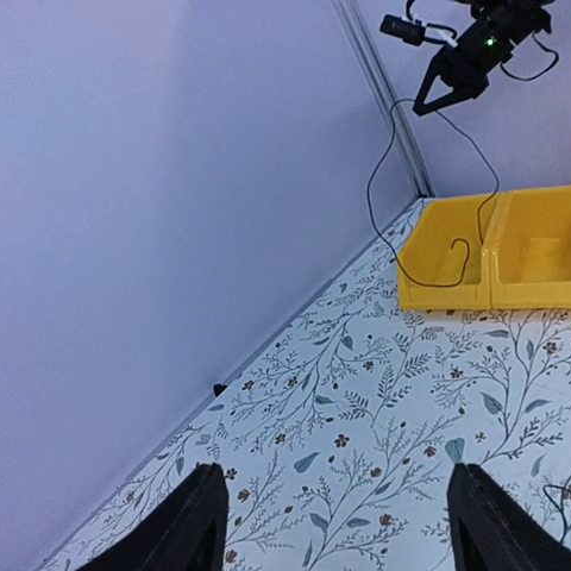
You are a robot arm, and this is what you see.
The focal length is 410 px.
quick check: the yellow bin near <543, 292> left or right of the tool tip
Right.
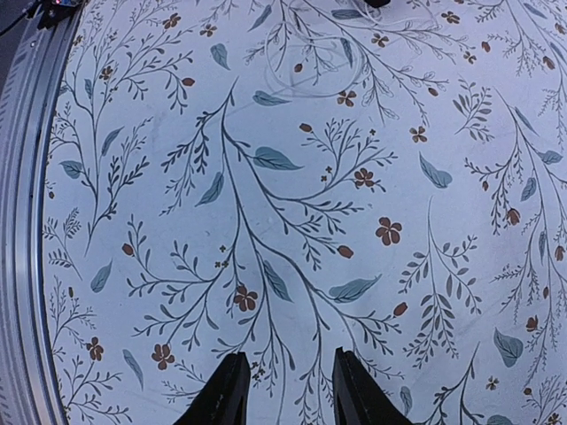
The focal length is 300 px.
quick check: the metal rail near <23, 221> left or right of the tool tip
Left.
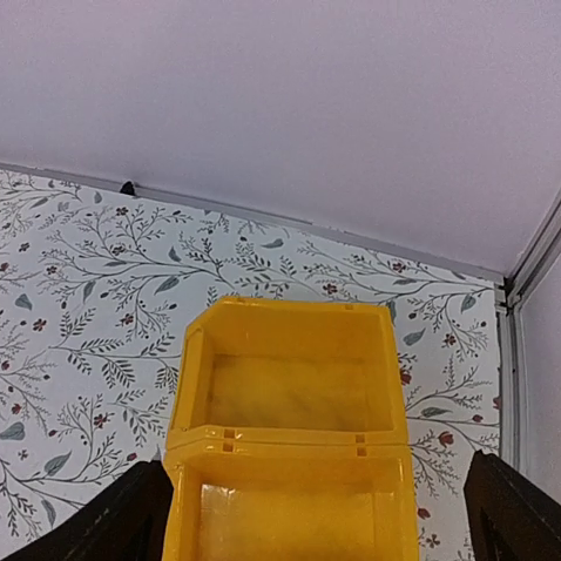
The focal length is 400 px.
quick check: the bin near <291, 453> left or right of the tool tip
Left.
